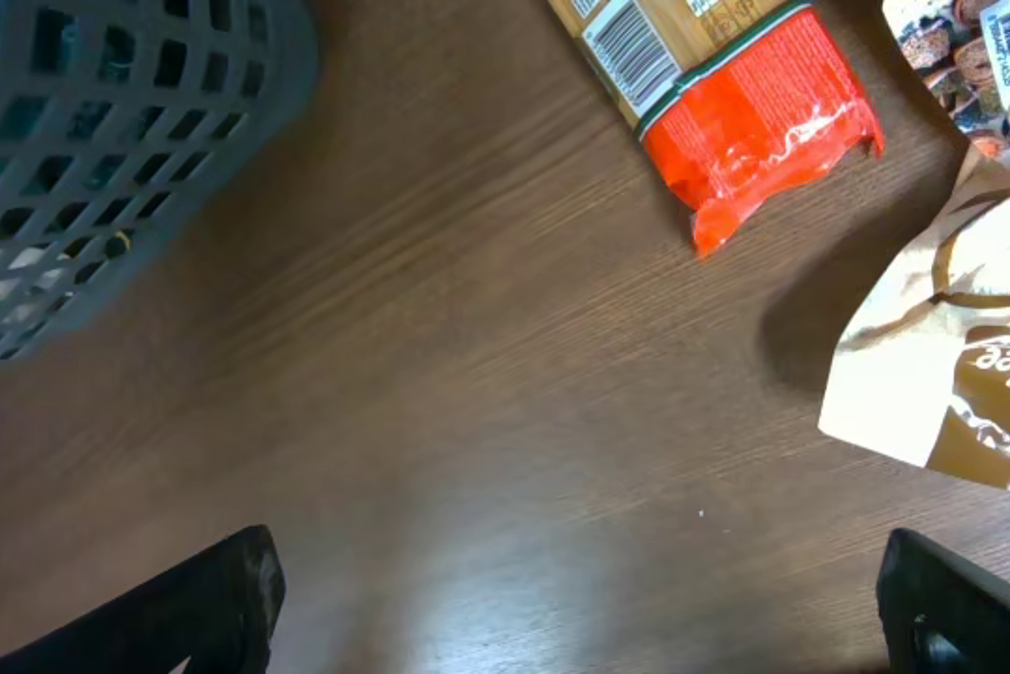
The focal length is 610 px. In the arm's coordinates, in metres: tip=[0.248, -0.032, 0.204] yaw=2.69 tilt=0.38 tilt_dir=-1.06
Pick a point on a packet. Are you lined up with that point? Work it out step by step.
Packet: pixel (726, 75)
Spot straight below the gripper: (721, 317)
Error right in the picture ≈ 0.000 m
Error up in the picture ≈ 0.103 m
Picture right, in the arm's axes = (cos(yaw), sin(yaw)) = (cos(2.69), sin(2.69)) = (-0.900, 0.436)
Picture up, in the arm's axes = (-sin(yaw), cos(yaw)) = (-0.436, -0.900)
Move = error right · picture right + error up · picture up = 0.000 · (-0.900, 0.436) + 0.103 · (-0.436, -0.900) = (-0.045, -0.093) m
Goal = tip + move = (0.248, -0.032) + (-0.045, -0.093) = (0.203, -0.125) m
Distance to move = √((-0.045)² + (-0.093)²) = 0.103 m
Lined up (within 0.02 m)? 0.103 ≥ 0.02, so no
